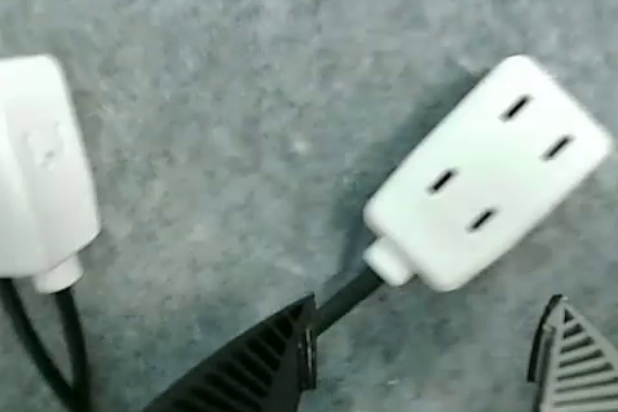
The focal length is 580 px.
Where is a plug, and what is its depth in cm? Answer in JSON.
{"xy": [519, 142], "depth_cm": 12.0}
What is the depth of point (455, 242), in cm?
12.6
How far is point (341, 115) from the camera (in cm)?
14.3
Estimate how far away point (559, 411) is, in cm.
9.0
